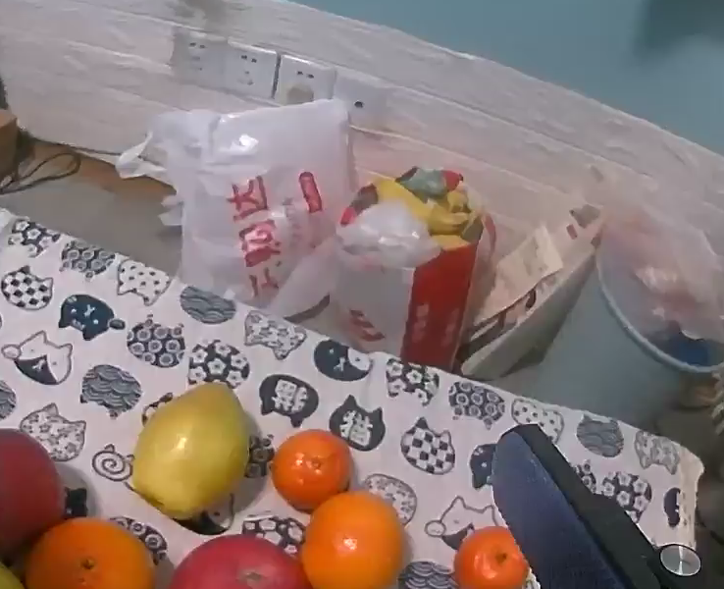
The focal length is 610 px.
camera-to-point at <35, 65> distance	92.1 centimeters.
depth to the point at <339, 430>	38.9 centimeters.
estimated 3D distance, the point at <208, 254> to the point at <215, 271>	2.5 centimeters.
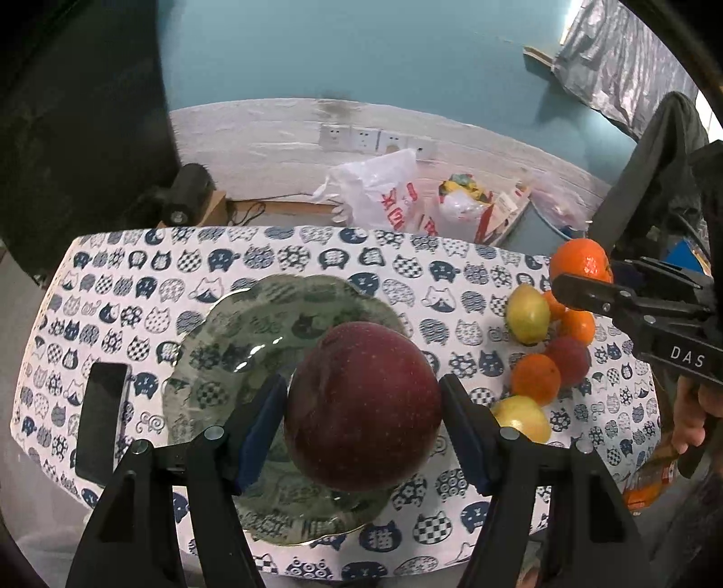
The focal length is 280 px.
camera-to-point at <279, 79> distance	54.6 centimeters.
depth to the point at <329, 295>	27.4 centimeters.
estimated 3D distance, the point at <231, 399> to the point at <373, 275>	21.3 centimeters.
